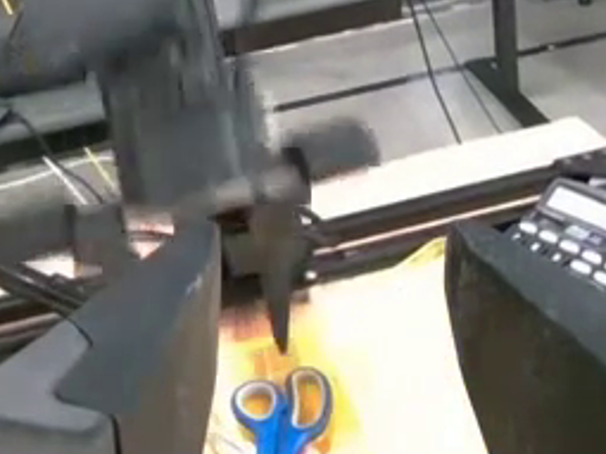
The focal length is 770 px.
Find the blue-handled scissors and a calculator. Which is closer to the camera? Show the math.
Blue-handled scissors: at (283, 414), depth ≈ 54.3 cm
Calculator: at (595, 234), depth ≈ 63.5 cm
Compare the depths: 54.3 < 63.5
Closer: blue-handled scissors
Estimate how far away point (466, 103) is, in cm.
287.5
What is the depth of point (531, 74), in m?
2.993
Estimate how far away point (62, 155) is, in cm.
99.9
